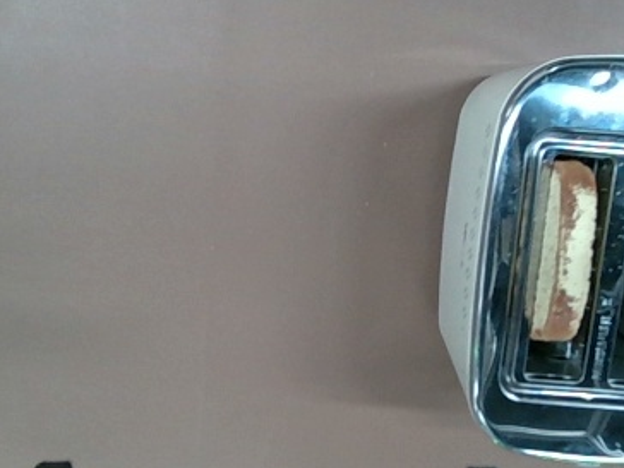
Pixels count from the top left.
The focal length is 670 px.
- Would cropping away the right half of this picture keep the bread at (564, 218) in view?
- No
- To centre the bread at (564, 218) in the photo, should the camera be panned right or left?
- Right
